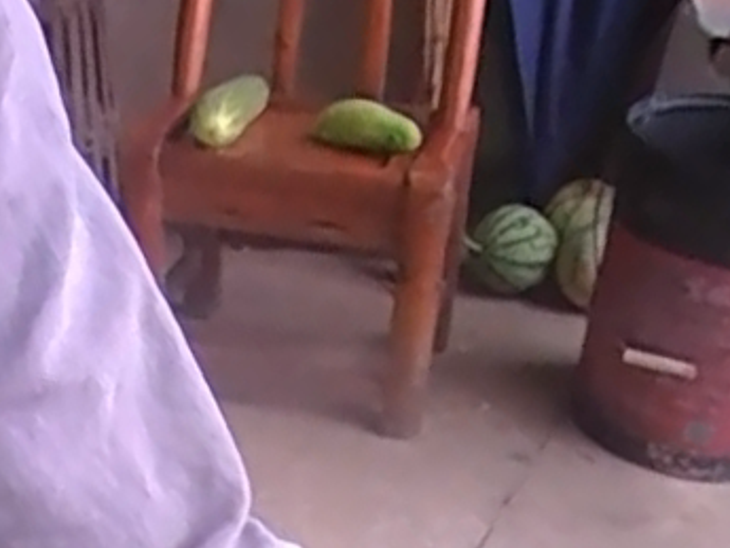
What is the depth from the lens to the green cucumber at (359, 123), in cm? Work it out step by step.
Edge pixels: (316, 117), (422, 140)
Actual size across the view ≈ 12.5 cm
Size in pixels = sqrt((422 - 316)^2 + (140 - 117)^2) = 108 px
Focal length ≈ 1210 px
Depth = focal length * actual size / size in pixels = 1210 * 12.5 / 108 = 140.0 cm
